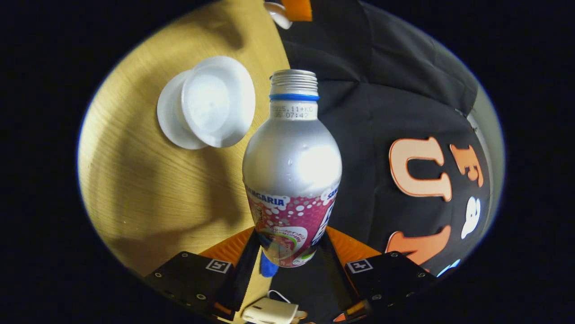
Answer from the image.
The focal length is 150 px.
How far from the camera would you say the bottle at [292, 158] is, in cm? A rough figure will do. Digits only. 7
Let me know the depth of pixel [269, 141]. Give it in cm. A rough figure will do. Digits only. 7
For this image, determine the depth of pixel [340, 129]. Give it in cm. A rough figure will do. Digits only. 62
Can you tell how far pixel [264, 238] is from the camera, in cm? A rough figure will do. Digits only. 10
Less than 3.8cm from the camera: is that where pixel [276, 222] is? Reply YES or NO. NO
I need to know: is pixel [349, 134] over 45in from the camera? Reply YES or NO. NO
